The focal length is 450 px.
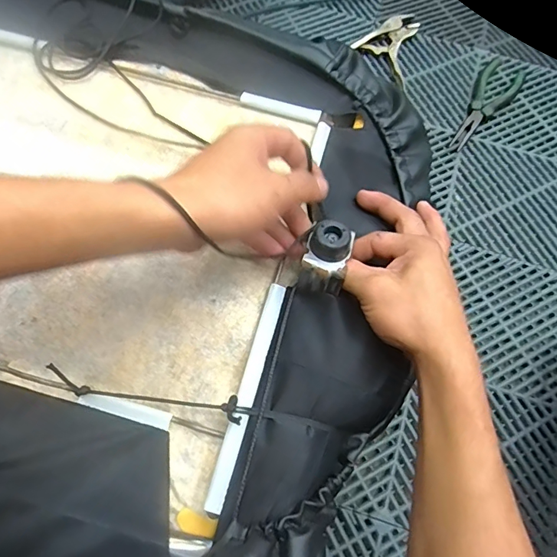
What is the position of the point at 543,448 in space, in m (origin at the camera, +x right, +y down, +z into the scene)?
(0.337, 0.216, 0.568)

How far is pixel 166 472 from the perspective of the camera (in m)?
0.34

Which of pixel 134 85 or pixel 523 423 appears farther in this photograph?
pixel 523 423

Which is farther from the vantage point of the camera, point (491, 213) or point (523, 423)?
point (491, 213)

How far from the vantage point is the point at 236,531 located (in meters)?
0.29

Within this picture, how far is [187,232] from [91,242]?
5.4 centimetres

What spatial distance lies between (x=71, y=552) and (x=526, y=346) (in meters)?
0.58

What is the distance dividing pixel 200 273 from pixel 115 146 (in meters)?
0.14

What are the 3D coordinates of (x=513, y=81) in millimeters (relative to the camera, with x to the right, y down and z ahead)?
(398, -333, 755)

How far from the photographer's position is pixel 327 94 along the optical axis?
16.78 inches

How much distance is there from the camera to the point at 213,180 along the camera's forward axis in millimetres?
265

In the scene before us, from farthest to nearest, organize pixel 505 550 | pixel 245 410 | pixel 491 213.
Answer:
pixel 491 213, pixel 245 410, pixel 505 550

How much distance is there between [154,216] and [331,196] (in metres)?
0.19

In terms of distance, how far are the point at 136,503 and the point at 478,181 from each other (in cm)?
64.7

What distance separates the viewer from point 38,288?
0.37 meters

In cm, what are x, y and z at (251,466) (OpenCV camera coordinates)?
(-1.9, 13.2, 31.4)

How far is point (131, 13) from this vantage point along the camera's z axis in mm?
431

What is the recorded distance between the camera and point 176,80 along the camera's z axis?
42.9 cm

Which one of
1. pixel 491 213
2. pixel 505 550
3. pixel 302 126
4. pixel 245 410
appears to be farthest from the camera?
pixel 491 213

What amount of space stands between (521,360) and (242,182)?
0.52 m

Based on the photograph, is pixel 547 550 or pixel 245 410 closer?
pixel 245 410

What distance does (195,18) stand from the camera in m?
0.44

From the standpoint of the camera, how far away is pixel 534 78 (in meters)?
0.76
